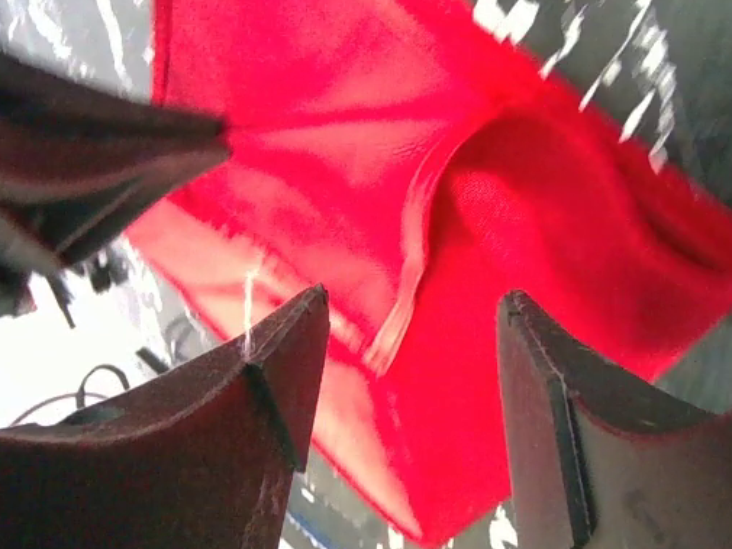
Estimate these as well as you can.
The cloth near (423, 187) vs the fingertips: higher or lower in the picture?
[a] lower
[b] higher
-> b
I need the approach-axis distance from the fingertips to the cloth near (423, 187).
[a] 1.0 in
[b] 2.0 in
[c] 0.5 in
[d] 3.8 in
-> b
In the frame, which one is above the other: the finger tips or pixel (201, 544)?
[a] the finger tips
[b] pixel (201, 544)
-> a
